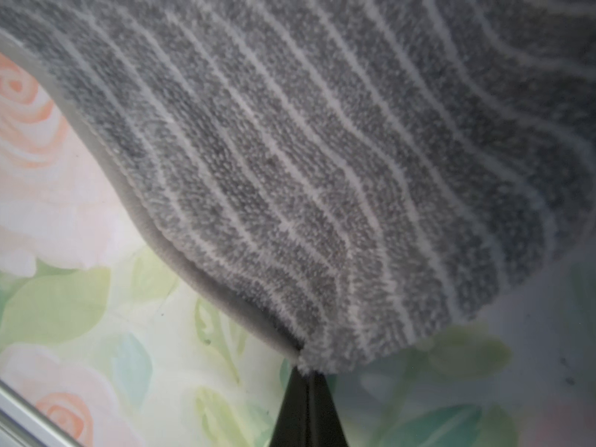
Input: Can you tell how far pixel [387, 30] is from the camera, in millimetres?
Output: 69 millimeters
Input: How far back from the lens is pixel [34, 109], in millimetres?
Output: 92 millimeters
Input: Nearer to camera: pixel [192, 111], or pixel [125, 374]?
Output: Pixel [192, 111]
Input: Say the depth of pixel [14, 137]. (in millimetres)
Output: 95 millimeters
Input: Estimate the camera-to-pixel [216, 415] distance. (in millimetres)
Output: 105 millimeters
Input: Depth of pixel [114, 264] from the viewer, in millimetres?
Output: 99 millimeters
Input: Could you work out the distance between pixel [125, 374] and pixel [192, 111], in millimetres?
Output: 106 millimeters
